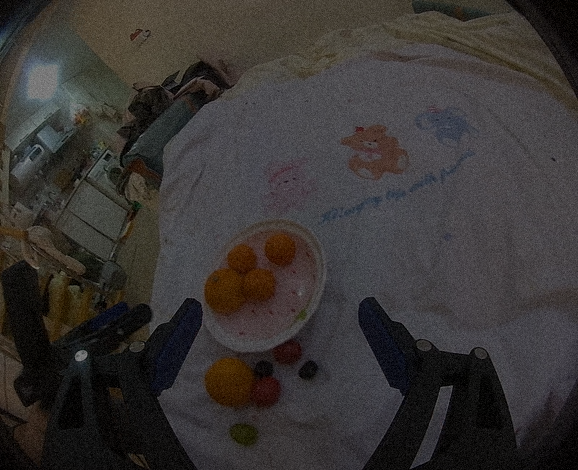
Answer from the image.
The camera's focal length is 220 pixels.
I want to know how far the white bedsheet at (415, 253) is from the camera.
8.9 inches
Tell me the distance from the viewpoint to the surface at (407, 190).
10.6 inches
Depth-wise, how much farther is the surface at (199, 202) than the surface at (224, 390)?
11.0 inches
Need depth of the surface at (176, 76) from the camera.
40.8 inches
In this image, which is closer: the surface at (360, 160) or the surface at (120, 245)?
the surface at (360, 160)
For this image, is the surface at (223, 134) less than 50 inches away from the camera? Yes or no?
yes
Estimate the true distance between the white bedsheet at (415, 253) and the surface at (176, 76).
62.6 inches
